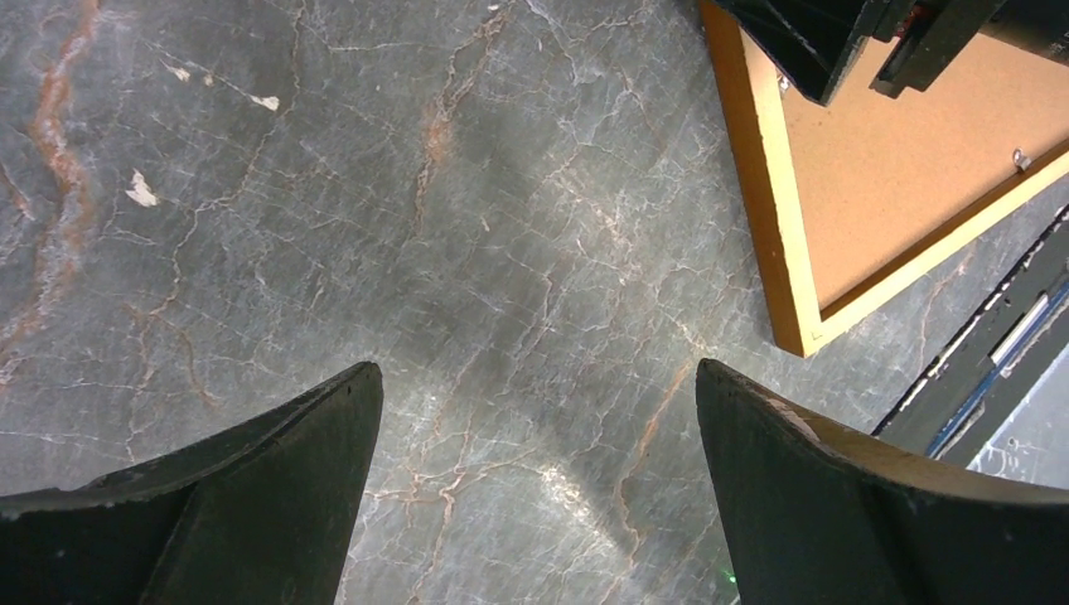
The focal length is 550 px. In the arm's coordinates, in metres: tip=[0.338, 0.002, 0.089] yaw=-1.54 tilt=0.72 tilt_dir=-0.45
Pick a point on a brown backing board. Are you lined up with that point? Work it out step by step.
Brown backing board: at (929, 233)
Going straight down, the gripper lands at: (462, 302)
Error right in the image ≈ 0.281 m
Error up in the image ≈ 0.012 m
Image right, in the arm's axes = (cos(yaw), sin(yaw)) = (cos(-1.54), sin(-1.54)) = (0.031, -1.000)
Image up, in the arm's axes = (-sin(yaw), cos(yaw)) = (1.000, 0.031)
Move = error right * image right + error up * image up = 0.281 * (0.031, -1.000) + 0.012 * (1.000, 0.031) = (0.021, -0.281) m
Target = tip + move = (0.338, 0.002) + (0.021, -0.281) = (0.359, -0.279) m
Length of the move = sqrt(0.021^2 + (-0.281)^2) = 0.282 m
Lined up (within 0.02 m)? 0.282 >= 0.02, so no
